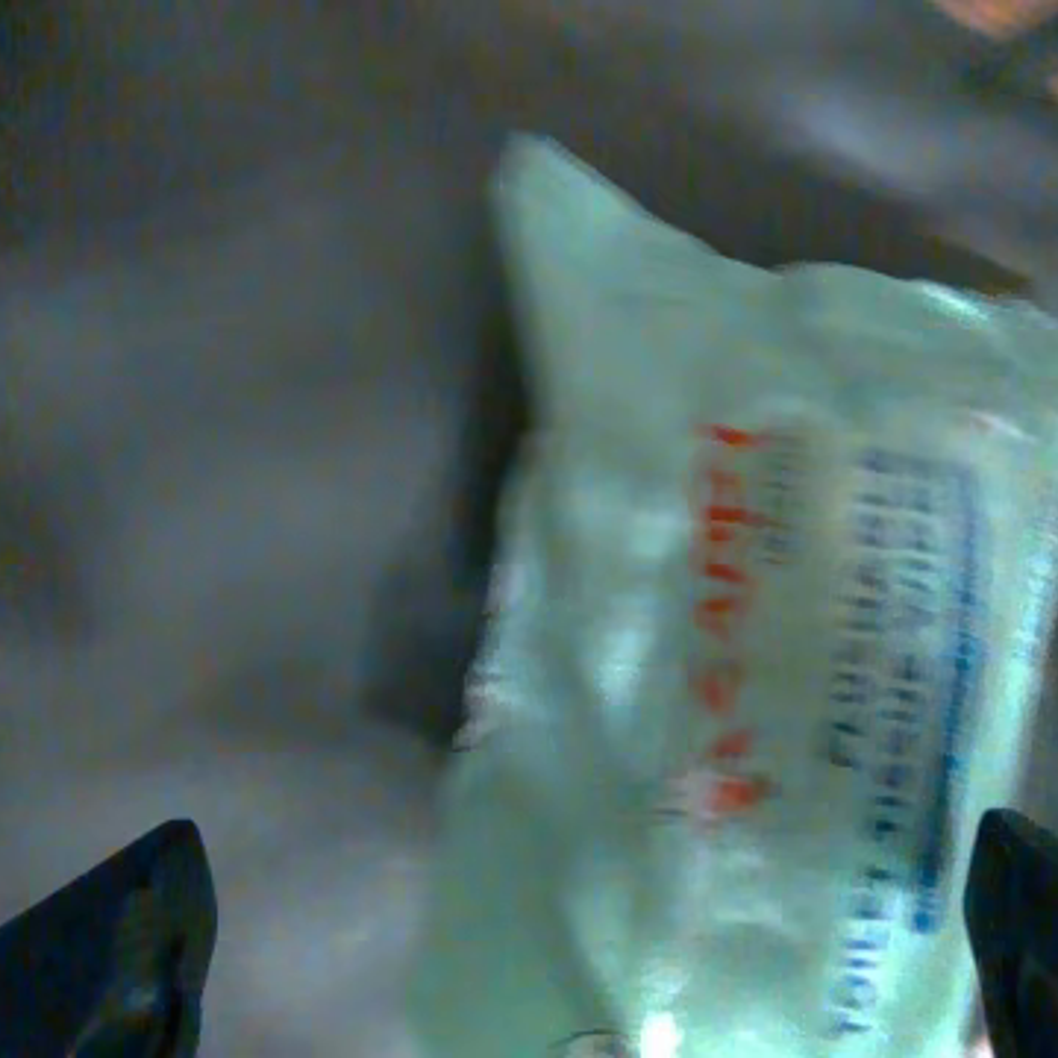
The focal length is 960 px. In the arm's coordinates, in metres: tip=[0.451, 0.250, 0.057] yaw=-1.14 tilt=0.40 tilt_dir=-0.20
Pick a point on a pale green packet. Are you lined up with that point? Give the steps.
Pale green packet: pixel (792, 512)
Going straight down, the gripper lands at: (577, 849)
Gap right in the picture ≈ 0.021 m
Gap up in the picture ≈ 0.036 m
Picture right, in the arm's axes = (cos(yaw), sin(yaw)) = (cos(-1.14), sin(-1.14)) = (0.418, -0.909)
Picture up, in the arm's axes = (-sin(yaw), cos(yaw)) = (0.909, 0.418)
Move = gap right * picture right + gap up * picture up = 0.021 * (0.418, -0.909) + 0.036 * (0.909, 0.418) = (0.042, -0.004) m
Goal = tip + move = (0.451, 0.250) + (0.042, -0.004) = (0.493, 0.246) m
Distance to move = sqrt(0.042^2 + (-0.004)^2) = 0.042 m
Lined up (within 0.02 m)? 0.042 >= 0.02, so no
